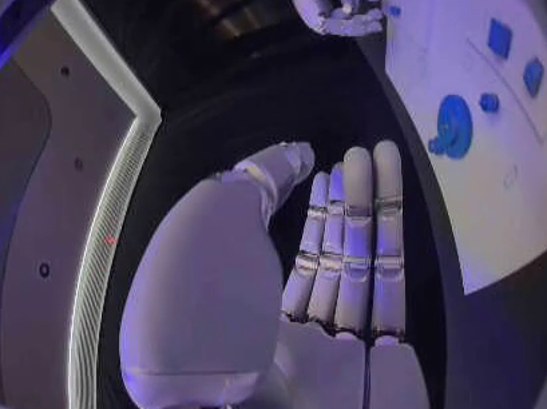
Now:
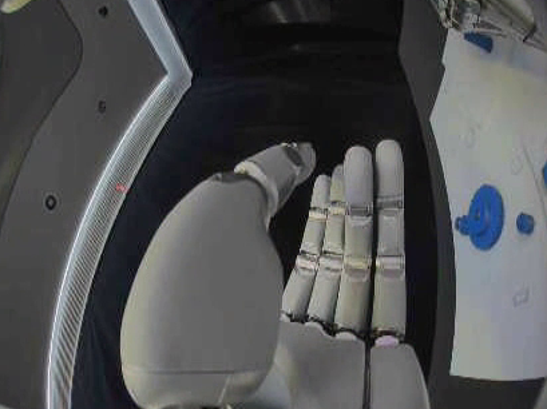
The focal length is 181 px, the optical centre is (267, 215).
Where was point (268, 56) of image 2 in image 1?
[229, 72]
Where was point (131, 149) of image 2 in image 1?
[114, 198]
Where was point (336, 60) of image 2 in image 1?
[294, 56]
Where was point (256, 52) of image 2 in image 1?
[217, 72]
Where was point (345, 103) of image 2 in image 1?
[310, 93]
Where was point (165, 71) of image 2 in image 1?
[133, 114]
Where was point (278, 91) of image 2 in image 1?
[245, 102]
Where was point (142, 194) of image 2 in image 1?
[131, 239]
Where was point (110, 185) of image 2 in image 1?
[99, 239]
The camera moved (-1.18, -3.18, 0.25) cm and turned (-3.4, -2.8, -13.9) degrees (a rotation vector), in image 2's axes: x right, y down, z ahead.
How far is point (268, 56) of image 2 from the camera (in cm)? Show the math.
Match in image 1: (229, 72)
Lens distortion: too large to triangulate
Depth ~ 123.0 cm
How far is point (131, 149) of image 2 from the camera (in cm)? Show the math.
Match in image 1: (114, 198)
Lens distortion: too large to triangulate
Depth ~ 117.7 cm
